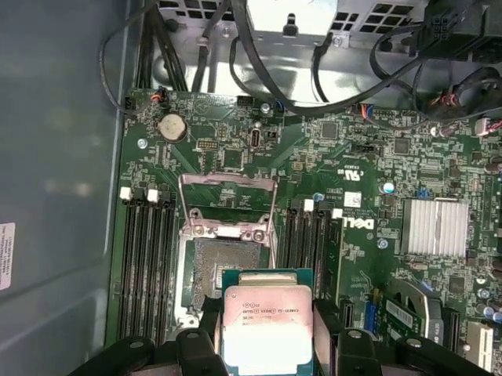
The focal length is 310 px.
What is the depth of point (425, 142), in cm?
24.6
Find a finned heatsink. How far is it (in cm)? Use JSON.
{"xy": [435, 227], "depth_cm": 23.4}
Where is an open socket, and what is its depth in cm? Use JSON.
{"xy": [213, 270], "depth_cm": 24.0}
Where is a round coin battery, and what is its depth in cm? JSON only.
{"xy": [171, 126], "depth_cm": 24.1}
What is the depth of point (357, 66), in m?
0.261
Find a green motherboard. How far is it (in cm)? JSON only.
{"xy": [236, 157], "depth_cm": 24.7}
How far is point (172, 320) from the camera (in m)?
0.244
